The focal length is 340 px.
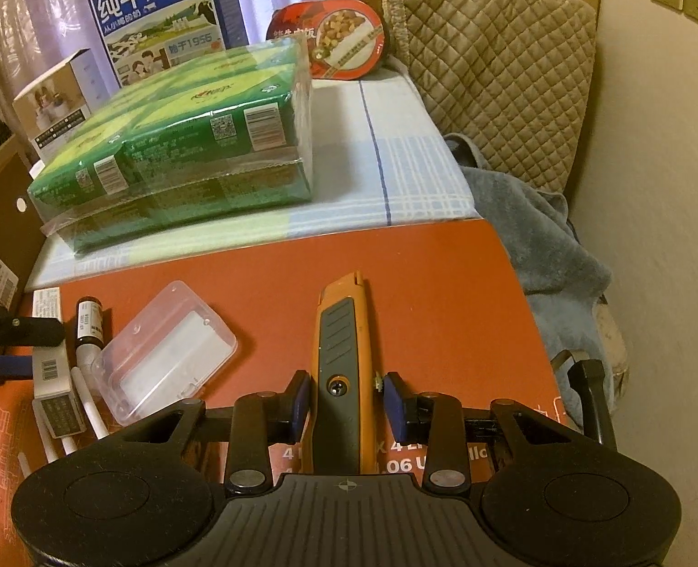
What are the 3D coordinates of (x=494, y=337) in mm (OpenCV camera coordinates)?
(84, 31, 183)

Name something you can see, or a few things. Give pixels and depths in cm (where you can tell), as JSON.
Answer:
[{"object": "orange utility knife", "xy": [343, 347], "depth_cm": 14.8}, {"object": "clear plastic case", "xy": [165, 347]}, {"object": "shrink-wrapped green pack", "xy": [188, 142], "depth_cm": 20.7}, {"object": "checked cloth", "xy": [393, 165], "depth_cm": 29.0}]

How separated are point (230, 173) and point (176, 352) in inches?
5.18

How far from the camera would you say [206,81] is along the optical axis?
246 mm

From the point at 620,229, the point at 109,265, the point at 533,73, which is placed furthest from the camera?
the point at 620,229

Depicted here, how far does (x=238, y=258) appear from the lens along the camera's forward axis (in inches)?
9.56

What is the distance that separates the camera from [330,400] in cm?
13.0

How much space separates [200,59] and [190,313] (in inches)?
12.78

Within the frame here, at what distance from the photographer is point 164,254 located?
0.254 meters

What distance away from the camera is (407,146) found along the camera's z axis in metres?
0.309

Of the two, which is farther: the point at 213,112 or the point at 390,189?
the point at 390,189

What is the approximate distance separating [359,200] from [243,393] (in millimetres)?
168

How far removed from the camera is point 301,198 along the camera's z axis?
0.262m

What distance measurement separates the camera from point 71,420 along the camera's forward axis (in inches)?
5.64

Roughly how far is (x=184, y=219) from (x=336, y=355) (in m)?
0.197

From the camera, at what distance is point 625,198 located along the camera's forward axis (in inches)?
20.22

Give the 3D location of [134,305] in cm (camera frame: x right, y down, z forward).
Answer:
(-16.7, 1.5, 22.8)
